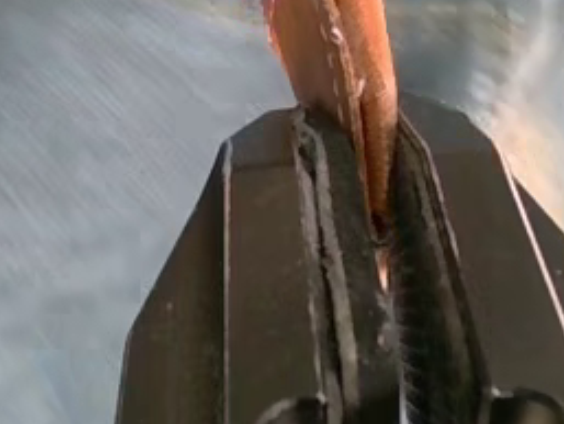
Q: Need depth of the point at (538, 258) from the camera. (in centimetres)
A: Somewhere near 6.8 centimetres.
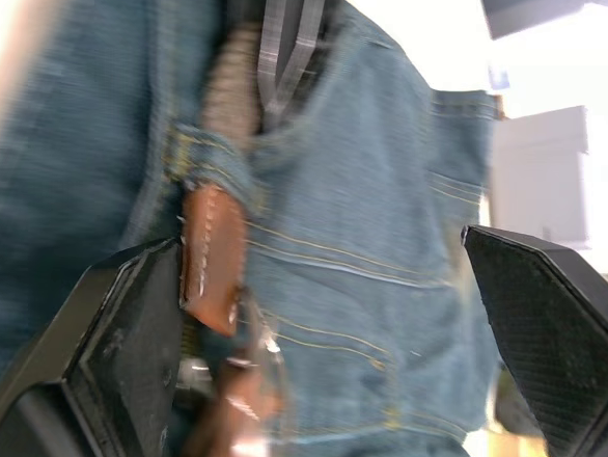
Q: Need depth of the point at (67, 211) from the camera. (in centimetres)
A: Somewhere near 8.8 centimetres.
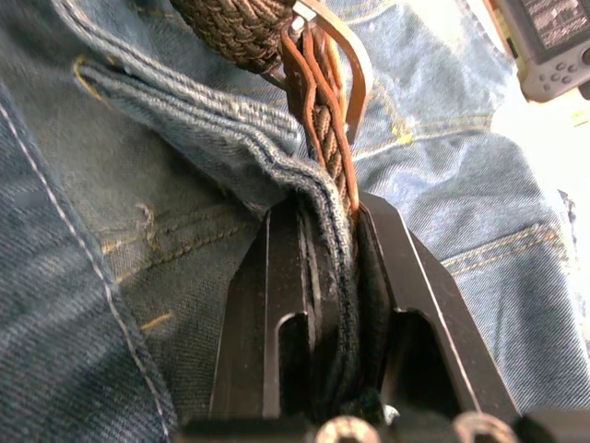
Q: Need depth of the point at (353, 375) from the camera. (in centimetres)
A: Somewhere near 6.4 centimetres.
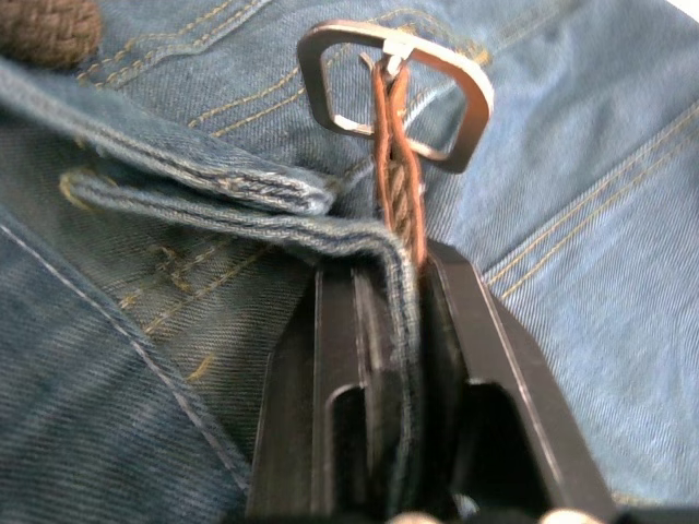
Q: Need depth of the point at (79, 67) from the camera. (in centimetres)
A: Somewhere near 12.6 centimetres.
